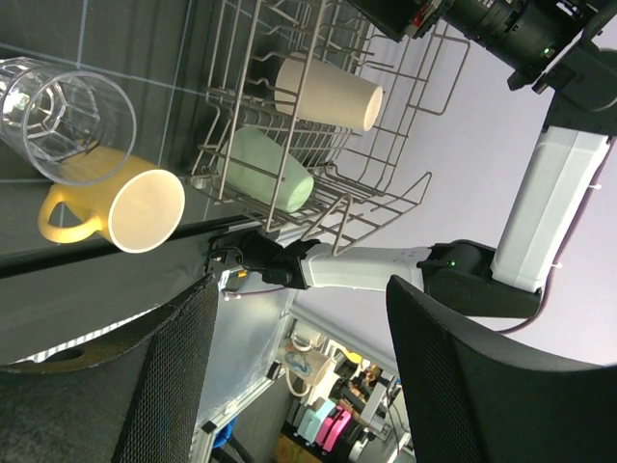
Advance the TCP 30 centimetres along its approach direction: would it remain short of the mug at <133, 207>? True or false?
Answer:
false
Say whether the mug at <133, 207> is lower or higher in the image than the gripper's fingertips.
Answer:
higher
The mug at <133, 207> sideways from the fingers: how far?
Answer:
14.6 centimetres left
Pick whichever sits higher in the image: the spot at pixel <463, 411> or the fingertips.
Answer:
the fingertips
